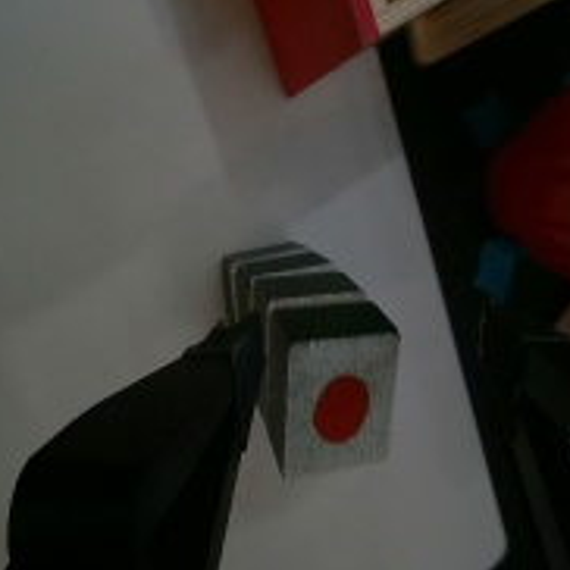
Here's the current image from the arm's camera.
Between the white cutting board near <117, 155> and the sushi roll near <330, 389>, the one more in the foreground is the sushi roll.
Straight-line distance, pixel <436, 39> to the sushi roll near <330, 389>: 0.17 m.
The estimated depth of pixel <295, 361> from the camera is 0.15 m.
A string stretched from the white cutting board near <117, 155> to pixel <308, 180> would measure 0.09 m.
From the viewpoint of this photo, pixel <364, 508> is 0.27 m away.
